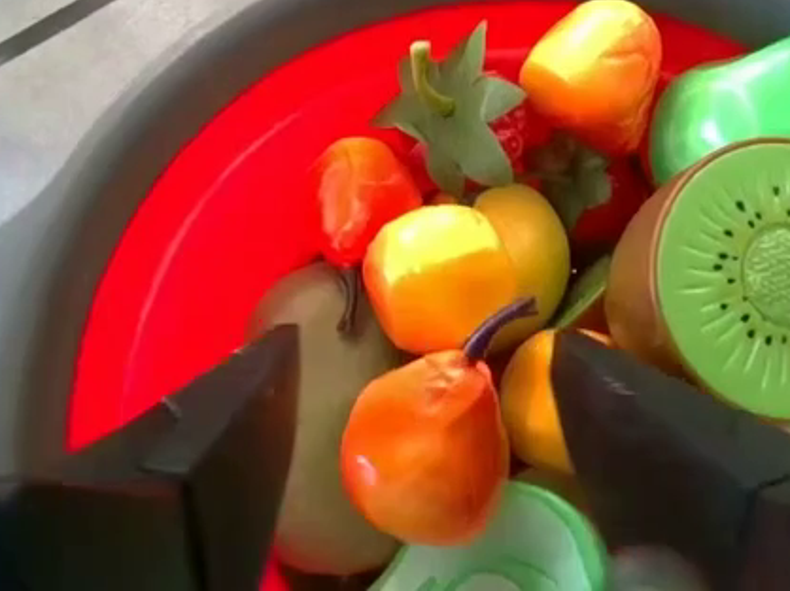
Your fingertips get to the green kiwi slice at column 787, row 287 if you move the hand 5.8cm to the right, 1.7cm up and 0.6cm back.
